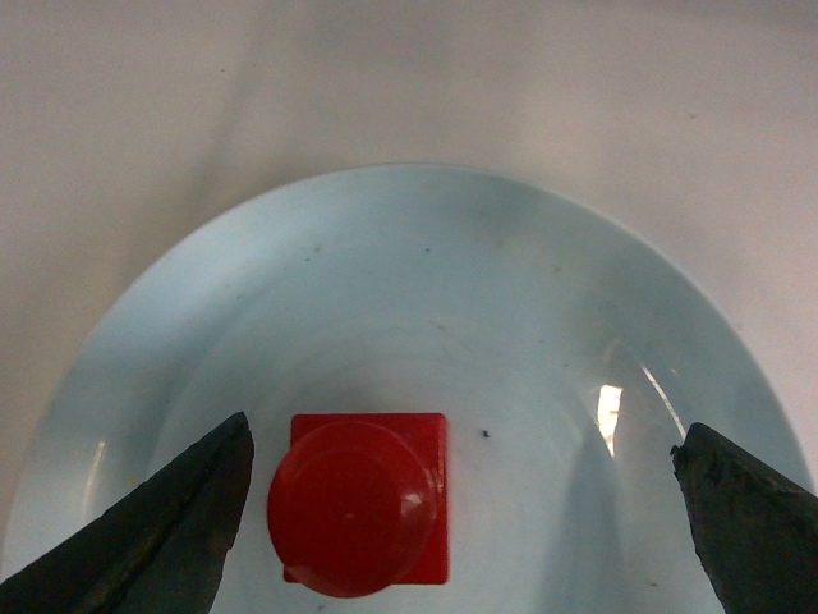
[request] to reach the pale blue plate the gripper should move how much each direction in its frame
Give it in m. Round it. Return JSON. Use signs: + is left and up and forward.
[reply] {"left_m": -0.02, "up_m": 0.01, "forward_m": 0.05}
